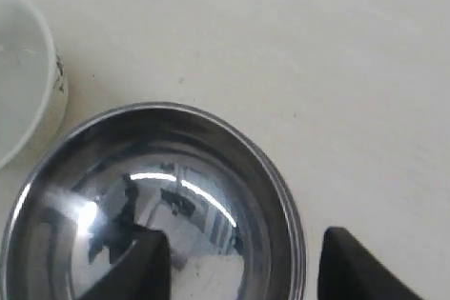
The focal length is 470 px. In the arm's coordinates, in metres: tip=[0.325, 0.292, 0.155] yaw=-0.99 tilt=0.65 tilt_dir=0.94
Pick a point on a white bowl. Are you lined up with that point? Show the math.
White bowl: at (4, 83)
Spot straight below the gripper: (291, 262)
Offset right in the image ≈ -0.208 m
Offset up in the image ≈ 0.117 m
Image right, in the arm's axes = (cos(yaw), sin(yaw)) = (cos(-0.99), sin(-0.99)) = (0.549, -0.836)
Image up, in the arm's axes = (-sin(yaw), cos(yaw)) = (0.836, 0.549)
Move = offset right · image right + offset up · image up = -0.208 · (0.549, -0.836) + 0.117 · (0.836, 0.549) = (-0.016, 0.238) m
Goal = tip + move = (0.325, 0.292) + (-0.016, 0.238) = (0.309, 0.530) m
Distance to move = √((-0.016)² + 0.238²) = 0.239 m
Lined up (within 0.02 m)? 0.239 ≥ 0.02, so no
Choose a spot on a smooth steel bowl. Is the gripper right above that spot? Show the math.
Smooth steel bowl: at (165, 167)
Spot straight below the gripper: (291, 262)
Offset right in the image ≈ -0.062 m
Offset up in the image ≈ 0.044 m
Image right, in the arm's axes = (cos(yaw), sin(yaw)) = (cos(-0.99), sin(-0.99)) = (0.549, -0.836)
Image up, in the arm's axes = (-sin(yaw), cos(yaw)) = (0.836, 0.549)
Move = offset right · image right + offset up · image up = -0.062 · (0.549, -0.836) + 0.044 · (0.836, 0.549) = (0.003, 0.076) m
Goal = tip + move = (0.325, 0.292) + (0.003, 0.076) = (0.328, 0.368) m
Distance to move = √(0.003² + 0.076²) = 0.076 m
Lined up (within 0.02 m)? 0.076 ≥ 0.02, so no
